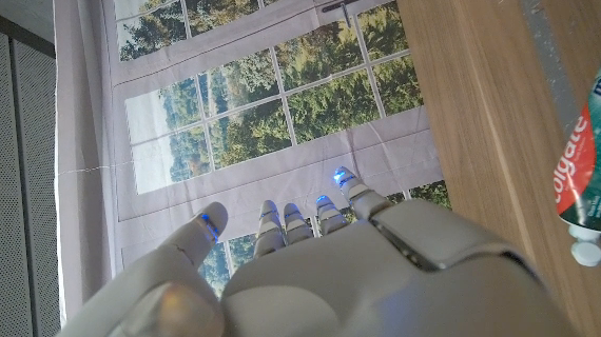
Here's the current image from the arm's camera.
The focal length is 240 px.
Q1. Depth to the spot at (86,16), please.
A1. 652 mm

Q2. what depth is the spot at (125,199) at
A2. 554 mm

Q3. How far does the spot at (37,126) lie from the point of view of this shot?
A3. 1072 mm

